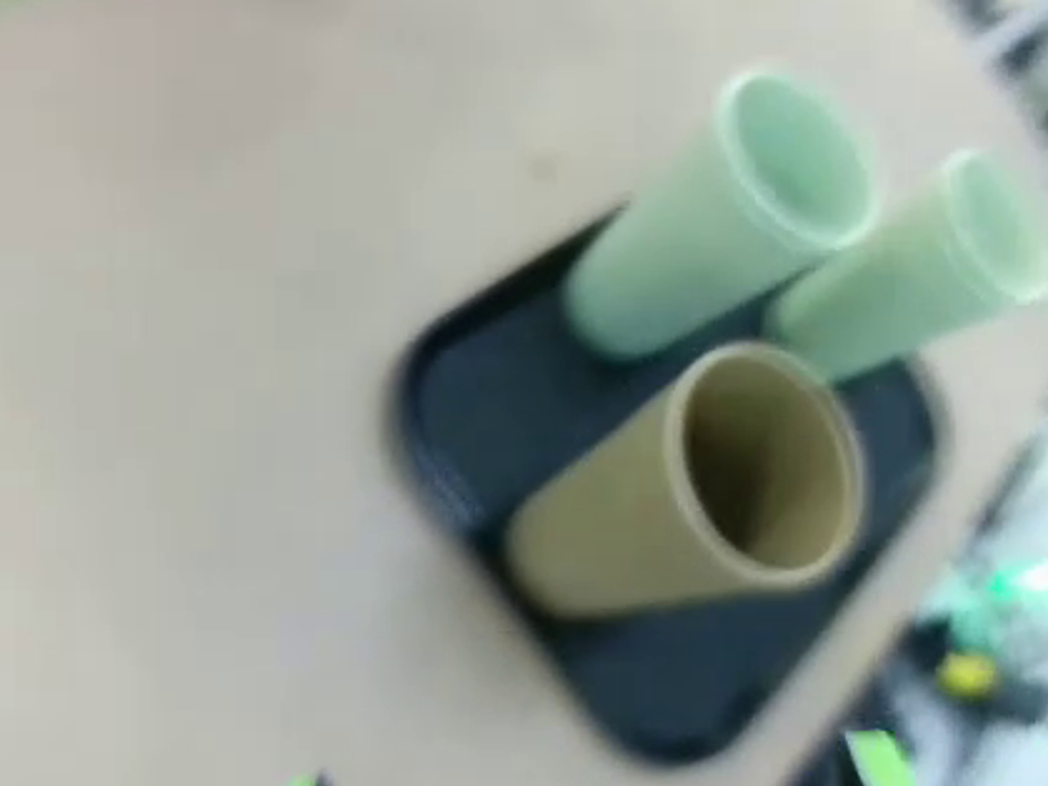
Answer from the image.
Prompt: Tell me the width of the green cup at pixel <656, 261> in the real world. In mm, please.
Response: 72 millimeters

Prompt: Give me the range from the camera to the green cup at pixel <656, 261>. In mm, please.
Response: 422 millimeters

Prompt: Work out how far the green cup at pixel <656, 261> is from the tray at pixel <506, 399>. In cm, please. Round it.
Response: 10 centimeters

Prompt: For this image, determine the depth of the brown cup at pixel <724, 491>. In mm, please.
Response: 396 millimeters

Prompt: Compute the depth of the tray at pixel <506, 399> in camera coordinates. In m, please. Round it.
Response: 0.46 meters

